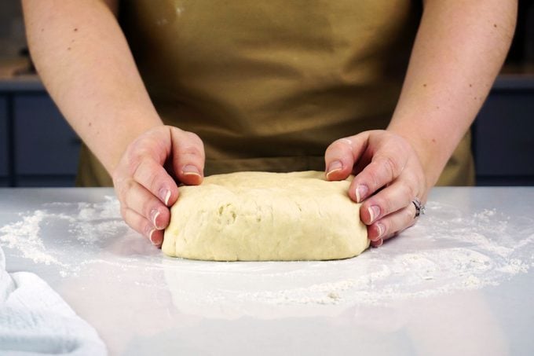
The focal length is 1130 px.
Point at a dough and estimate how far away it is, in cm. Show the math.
Position in the image: (265, 218)
Opposite edges: (171, 220), (358, 217)
Apparent span = √((358 − 171)² + (220 − 217)²) = 187 px
True span ≈ 19.0 cm
Depth = focal length × true span / apparent span = 1130 × 19.0 / 187 = 114.8 cm
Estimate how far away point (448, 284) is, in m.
1.05
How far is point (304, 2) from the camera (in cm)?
142.7
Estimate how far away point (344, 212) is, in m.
1.15
